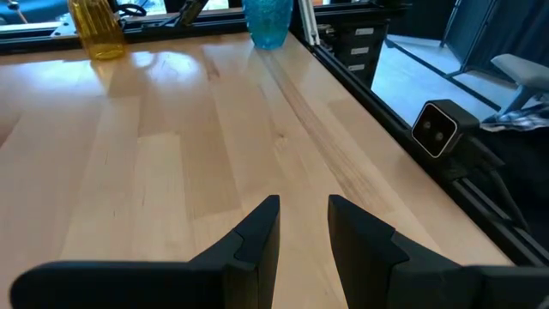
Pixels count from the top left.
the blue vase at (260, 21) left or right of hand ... left
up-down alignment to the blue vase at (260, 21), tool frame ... 11.2 cm up
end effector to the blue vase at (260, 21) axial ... 42.2 cm
